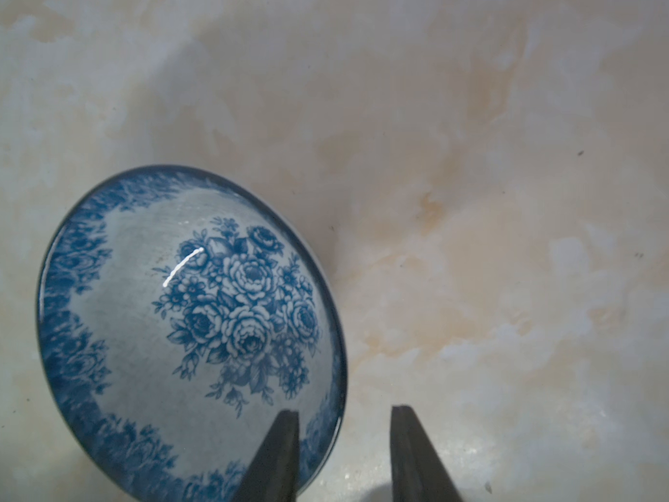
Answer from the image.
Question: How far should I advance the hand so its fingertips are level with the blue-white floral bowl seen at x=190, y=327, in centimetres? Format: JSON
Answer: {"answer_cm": 4.9}

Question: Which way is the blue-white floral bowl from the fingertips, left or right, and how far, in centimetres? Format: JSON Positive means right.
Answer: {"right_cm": -6.8}

